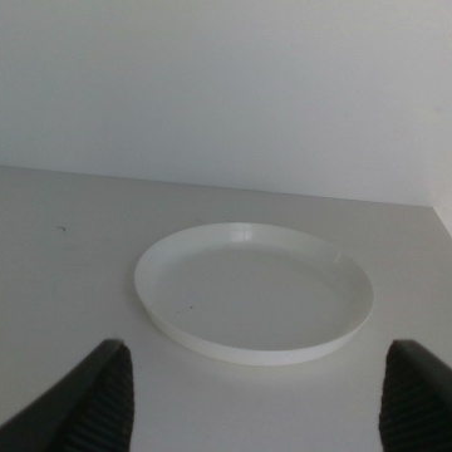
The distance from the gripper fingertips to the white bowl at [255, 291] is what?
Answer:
340 mm
